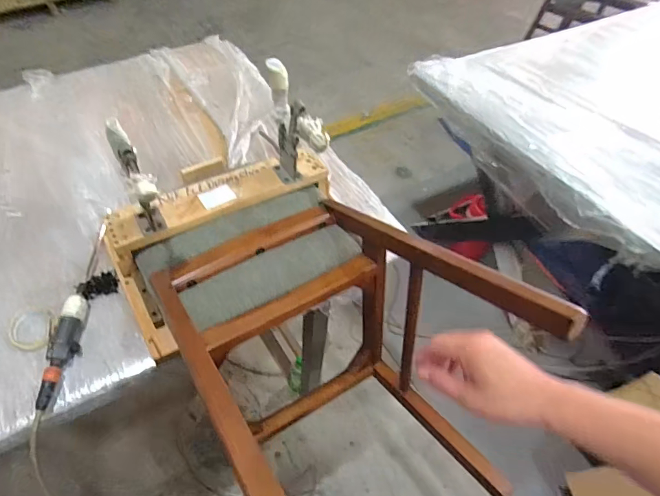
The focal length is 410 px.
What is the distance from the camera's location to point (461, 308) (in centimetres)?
167.9

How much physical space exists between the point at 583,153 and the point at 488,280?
863 millimetres

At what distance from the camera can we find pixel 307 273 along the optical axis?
805mm

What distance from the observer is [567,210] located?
1.191 metres

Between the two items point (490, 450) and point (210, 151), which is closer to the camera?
point (210, 151)

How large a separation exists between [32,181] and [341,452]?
1.209m

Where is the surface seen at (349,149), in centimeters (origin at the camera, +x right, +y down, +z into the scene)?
(11.0, -61.4, 273.7)

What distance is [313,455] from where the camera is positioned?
132.8 cm

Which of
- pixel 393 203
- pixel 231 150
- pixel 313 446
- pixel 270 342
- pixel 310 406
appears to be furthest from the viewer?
pixel 393 203

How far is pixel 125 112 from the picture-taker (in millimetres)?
1215

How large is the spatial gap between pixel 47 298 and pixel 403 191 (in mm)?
1842

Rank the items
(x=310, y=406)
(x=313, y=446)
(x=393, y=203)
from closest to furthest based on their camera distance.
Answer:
(x=310, y=406)
(x=313, y=446)
(x=393, y=203)

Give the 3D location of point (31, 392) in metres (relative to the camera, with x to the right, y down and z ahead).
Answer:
(-0.539, 0.259, 0.677)

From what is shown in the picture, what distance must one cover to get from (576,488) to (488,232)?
0.907 meters

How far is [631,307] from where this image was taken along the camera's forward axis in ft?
5.865

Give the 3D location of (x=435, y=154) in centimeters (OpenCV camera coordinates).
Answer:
(57.7, -51.1, 244.5)

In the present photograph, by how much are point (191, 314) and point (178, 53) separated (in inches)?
45.84

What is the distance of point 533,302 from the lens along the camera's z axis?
57.0 centimetres

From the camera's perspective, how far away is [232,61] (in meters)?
1.470

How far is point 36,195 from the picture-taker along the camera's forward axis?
978 mm

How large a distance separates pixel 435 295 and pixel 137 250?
124.1cm

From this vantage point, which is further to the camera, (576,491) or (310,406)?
(576,491)

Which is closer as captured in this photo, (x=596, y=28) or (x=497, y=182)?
(x=497, y=182)
